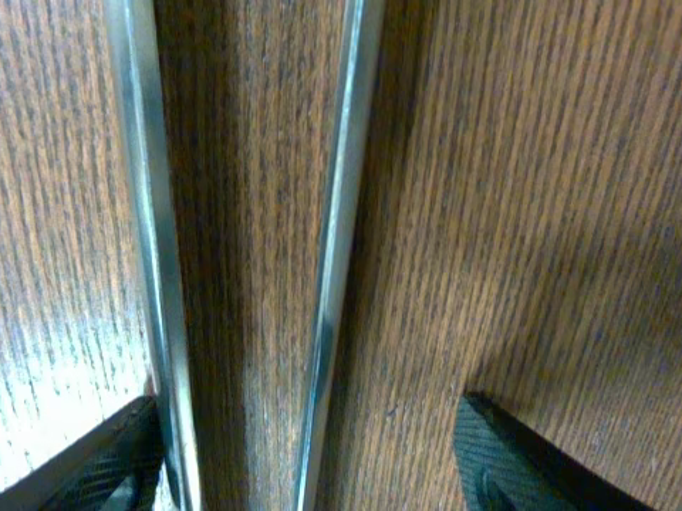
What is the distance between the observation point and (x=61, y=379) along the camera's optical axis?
9.0cm

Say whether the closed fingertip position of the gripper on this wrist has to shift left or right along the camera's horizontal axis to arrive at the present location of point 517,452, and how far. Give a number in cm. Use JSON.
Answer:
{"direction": "right", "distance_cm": 3.3}

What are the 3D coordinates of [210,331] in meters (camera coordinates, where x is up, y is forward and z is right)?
(-0.015, 0.088, -0.025)

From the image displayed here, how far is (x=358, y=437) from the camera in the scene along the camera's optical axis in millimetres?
99

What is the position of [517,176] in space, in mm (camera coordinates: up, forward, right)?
(14, 82, 31)

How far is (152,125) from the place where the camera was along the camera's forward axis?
73 millimetres

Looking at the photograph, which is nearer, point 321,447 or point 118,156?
point 118,156

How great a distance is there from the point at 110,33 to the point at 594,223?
0.088 metres

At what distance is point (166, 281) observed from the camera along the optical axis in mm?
83

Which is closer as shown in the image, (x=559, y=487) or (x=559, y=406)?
(x=559, y=487)

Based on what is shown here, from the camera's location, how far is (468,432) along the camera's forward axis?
90 millimetres

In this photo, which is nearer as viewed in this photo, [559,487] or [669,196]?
[559,487]

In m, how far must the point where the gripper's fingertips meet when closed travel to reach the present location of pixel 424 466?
0.030

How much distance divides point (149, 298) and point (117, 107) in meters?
0.034

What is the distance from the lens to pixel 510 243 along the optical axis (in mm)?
86

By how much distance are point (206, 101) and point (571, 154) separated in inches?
2.45

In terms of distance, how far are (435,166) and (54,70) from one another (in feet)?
0.211

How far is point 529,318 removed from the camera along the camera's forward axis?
92 millimetres

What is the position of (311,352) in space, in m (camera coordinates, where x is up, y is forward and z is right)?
(-0.019, 0.091, -0.006)

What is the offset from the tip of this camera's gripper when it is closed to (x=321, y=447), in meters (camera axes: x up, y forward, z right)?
(-0.008, 0.005, 0.003)

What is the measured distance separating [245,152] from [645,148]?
6.9cm

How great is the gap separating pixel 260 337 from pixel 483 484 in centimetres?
4.9

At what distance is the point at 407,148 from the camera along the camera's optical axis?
7.9 cm

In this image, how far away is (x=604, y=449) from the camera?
4.10 inches
